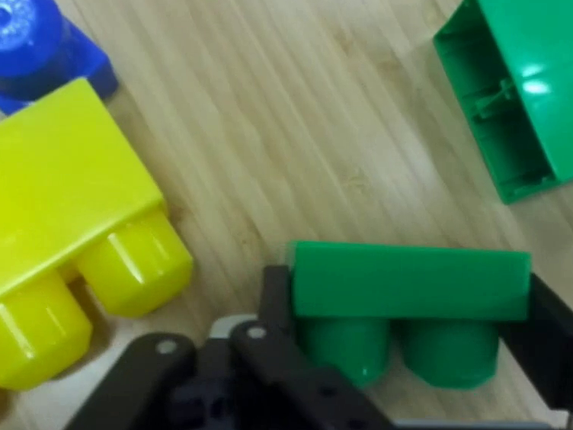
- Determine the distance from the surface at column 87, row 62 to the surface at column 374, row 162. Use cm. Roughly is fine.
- 9 cm
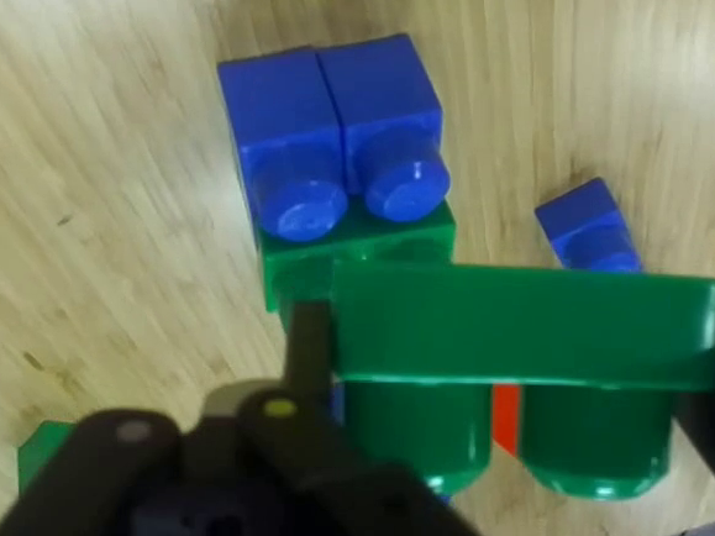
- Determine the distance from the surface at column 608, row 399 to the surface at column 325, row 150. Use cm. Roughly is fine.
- 14 cm
